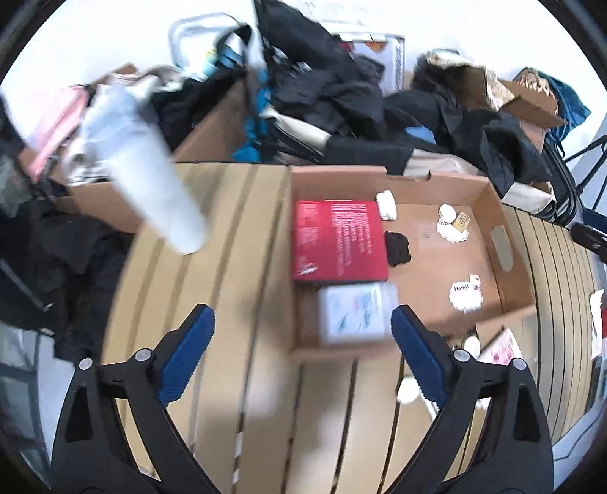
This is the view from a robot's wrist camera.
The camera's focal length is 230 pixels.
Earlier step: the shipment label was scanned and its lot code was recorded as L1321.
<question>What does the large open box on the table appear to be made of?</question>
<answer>It appears to be made of brown cardboard.</answer>
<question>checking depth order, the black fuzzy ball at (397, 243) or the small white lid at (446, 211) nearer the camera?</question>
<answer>the black fuzzy ball</answer>
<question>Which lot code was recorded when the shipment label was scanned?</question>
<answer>The recorded lot code was L1321.</answer>
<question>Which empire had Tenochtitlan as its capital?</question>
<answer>The Aztec Empire</answer>
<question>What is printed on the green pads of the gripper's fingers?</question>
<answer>The pads on the gripper's fingers are blue rather than green, and no printing is visible on them.</answer>
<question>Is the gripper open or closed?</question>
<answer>Open</answer>
